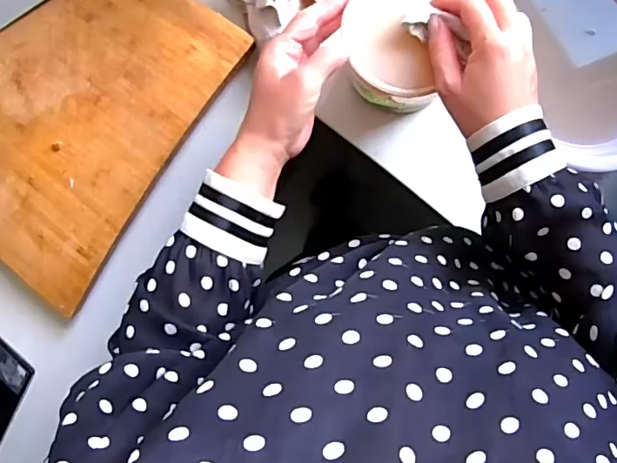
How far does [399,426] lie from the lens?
21.7 cm

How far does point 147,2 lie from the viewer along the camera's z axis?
1.592 feet

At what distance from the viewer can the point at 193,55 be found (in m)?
0.489

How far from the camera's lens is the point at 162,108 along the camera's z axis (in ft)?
1.622

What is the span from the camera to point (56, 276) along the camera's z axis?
52.5cm

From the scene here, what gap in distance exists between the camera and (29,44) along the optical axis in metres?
0.506

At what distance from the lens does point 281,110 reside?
0.365 meters

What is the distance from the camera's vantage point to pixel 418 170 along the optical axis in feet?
1.696
